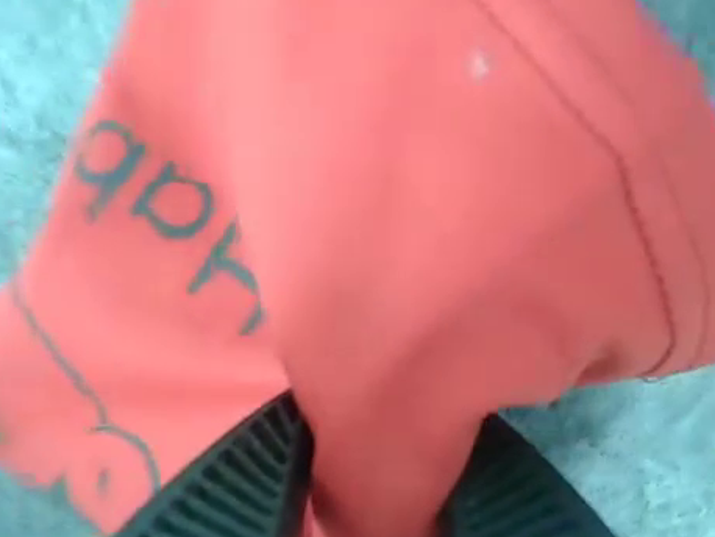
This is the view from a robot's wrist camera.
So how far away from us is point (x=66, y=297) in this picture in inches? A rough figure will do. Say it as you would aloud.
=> Six inches.
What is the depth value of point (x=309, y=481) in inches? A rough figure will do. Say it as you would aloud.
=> Five inches.
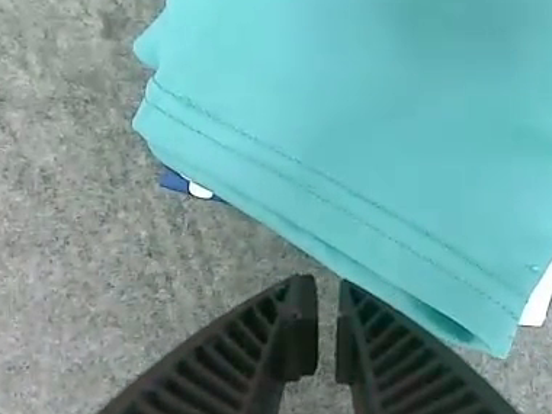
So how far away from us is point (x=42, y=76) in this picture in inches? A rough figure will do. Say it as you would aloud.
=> Eleven inches.
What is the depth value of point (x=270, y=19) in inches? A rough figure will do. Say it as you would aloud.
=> Eight inches.
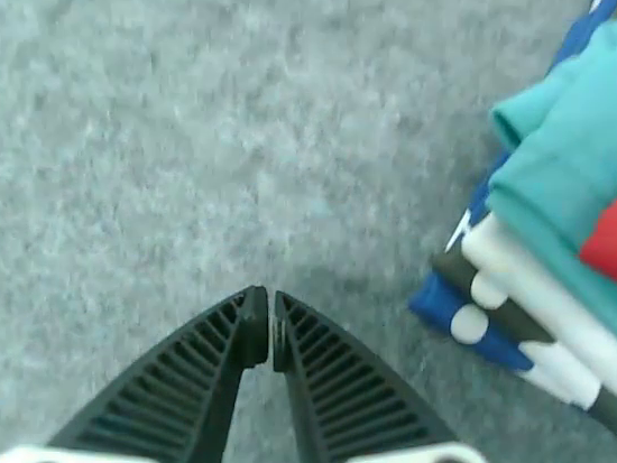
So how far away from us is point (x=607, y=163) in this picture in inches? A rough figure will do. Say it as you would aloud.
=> Four inches.
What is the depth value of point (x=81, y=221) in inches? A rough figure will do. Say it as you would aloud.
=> Six inches.
